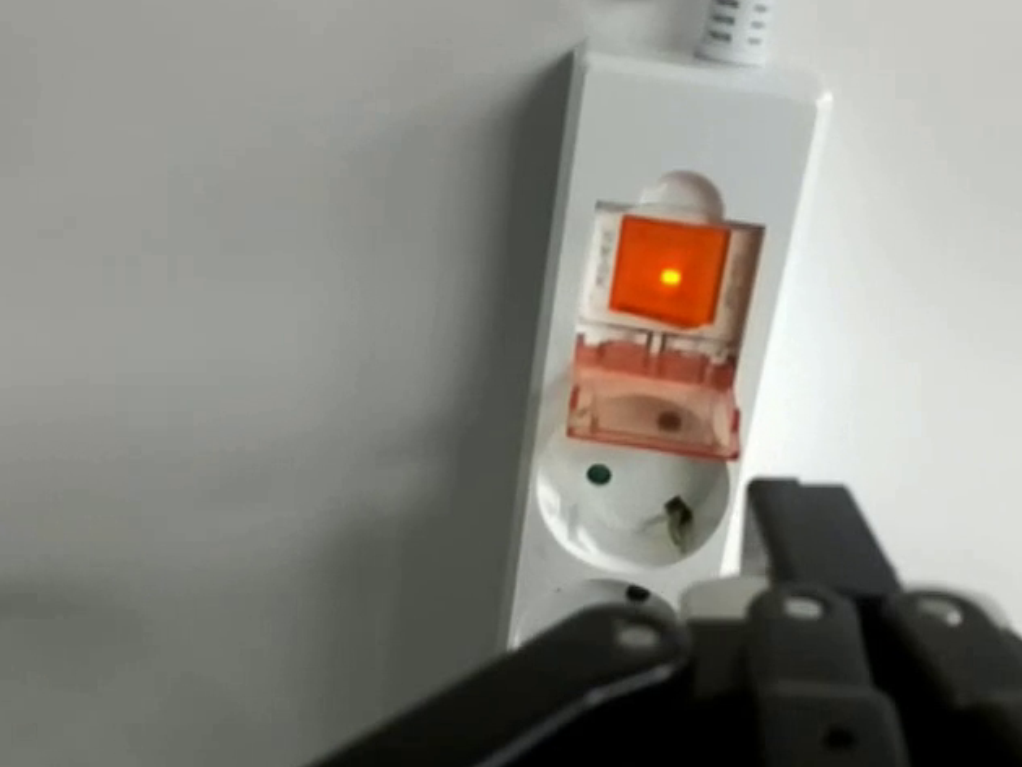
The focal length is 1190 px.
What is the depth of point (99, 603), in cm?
31.0
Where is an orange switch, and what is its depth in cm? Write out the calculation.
Location: (673, 251)
Endpoints: (614, 262), (722, 280)
Apparent size = √((722 − 614)² + (280 − 262)²) = 109 px
True size ≈ 2.1 cm
Depth = focal length × true size ÷ apparent size = 1190 × 2.1 ÷ 109 = 22.9 cm
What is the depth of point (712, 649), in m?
0.130
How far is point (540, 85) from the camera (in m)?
0.255
